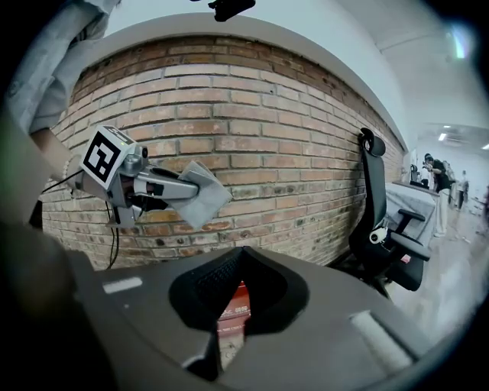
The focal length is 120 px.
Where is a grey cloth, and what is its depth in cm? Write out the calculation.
Pixel: (199, 209)
Endpoints: (178, 212), (214, 176)
Size in pixels = √((214 − 178)² + (212 − 176)²) = 51 px
True size ≈ 9.6 cm
Depth = focal length × true size ÷ size in pixels = 120 × 9.6 ÷ 51 = 22.6 cm
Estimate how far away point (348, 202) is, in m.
0.652
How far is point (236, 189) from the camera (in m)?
0.423
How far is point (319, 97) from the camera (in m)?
0.422
